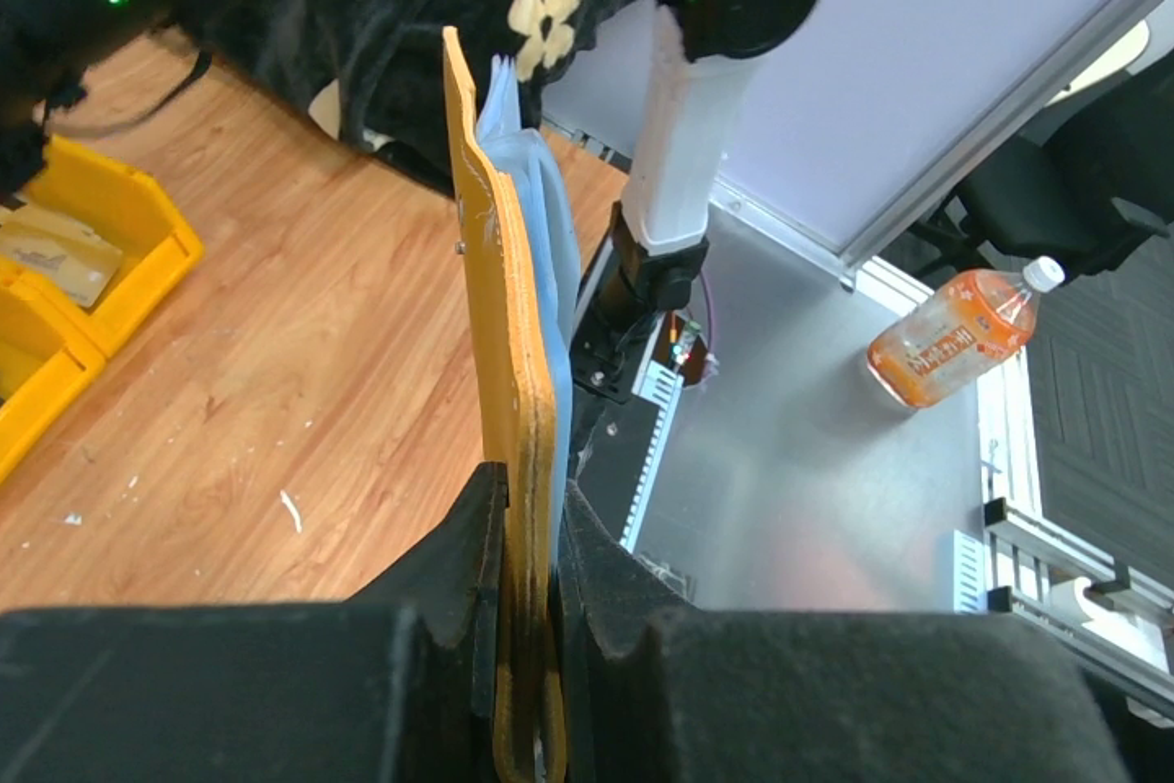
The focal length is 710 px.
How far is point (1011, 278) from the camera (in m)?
0.708
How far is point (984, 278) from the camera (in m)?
0.702
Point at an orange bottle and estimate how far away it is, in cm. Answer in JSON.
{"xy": [969, 327], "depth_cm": 70.1}
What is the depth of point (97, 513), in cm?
46.1
